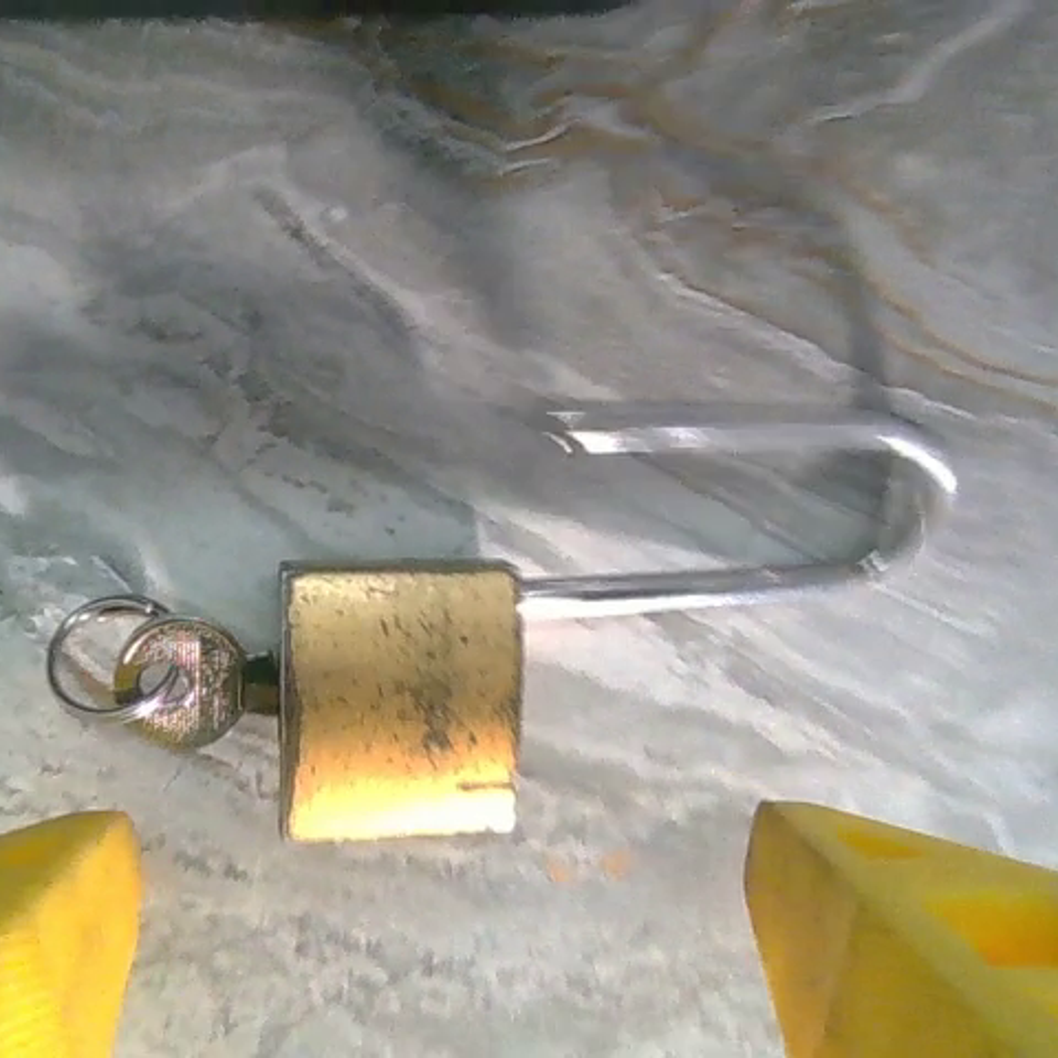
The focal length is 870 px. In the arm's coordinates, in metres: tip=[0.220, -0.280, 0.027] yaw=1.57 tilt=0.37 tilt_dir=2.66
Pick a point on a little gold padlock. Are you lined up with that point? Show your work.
Little gold padlock: pixel (397, 666)
Spot straight below the gripper: (436, 854)
Offset right in the picture: about -0.004 m
Offset up in the picture: about 0.021 m
Picture right, in the arm's axes = (cos(yaw), sin(yaw)) = (cos(1.57), sin(1.57)) = (0.001, 1.000)
Picture up, in the arm's axes = (-sin(yaw), cos(yaw)) = (-1.000, 0.001)
Move = offset right * picture right + offset up * picture up = -0.004 * (0.001, 1.000) + 0.021 * (-1.000, 0.001) = (-0.021, -0.004) m
Target = tip + move = (0.220, -0.280) + (-0.021, -0.004) = (0.199, -0.284) m
Distance to move = sqrt((-0.021)^2 + (-0.004)^2) = 0.021 m
Lined up (within 0.02 m)? 0.021 >= 0.02, so no
